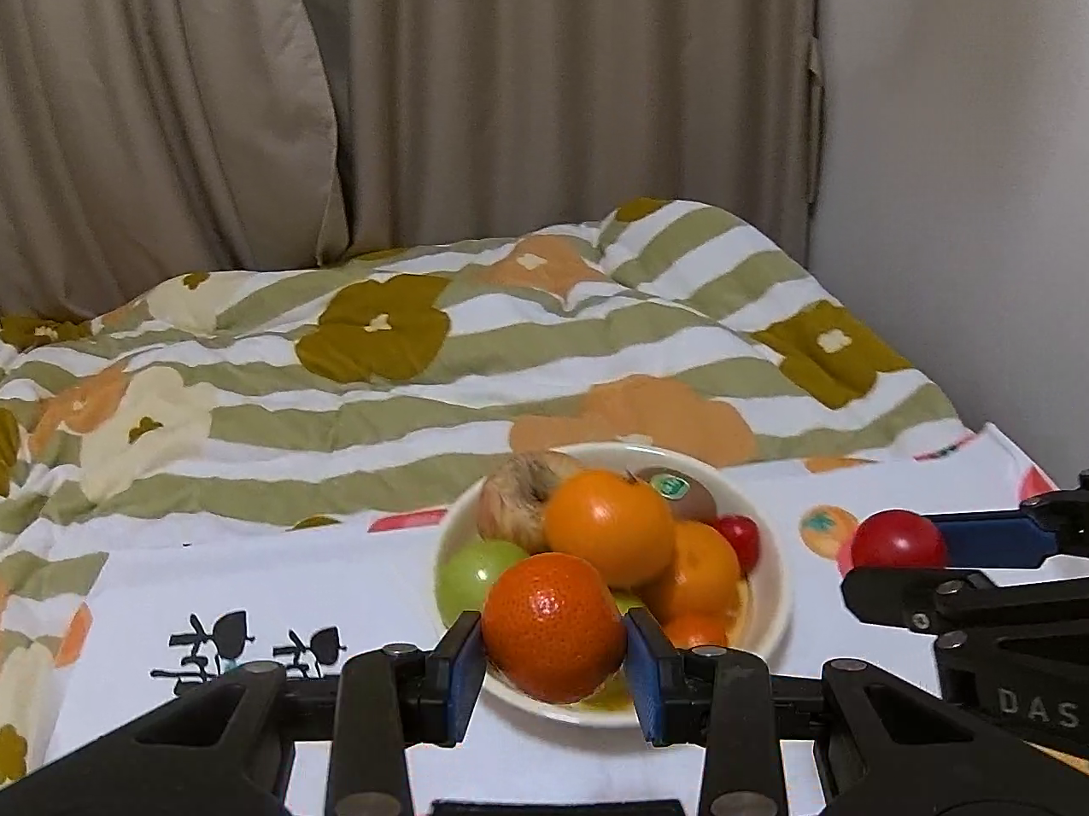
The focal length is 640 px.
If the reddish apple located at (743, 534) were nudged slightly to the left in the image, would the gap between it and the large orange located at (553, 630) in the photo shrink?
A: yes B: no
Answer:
A
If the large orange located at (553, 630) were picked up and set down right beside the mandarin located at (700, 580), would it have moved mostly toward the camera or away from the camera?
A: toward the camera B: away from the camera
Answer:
B
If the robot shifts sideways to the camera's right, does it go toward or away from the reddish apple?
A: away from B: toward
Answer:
B
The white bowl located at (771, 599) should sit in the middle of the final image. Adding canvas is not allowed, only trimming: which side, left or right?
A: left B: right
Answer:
A
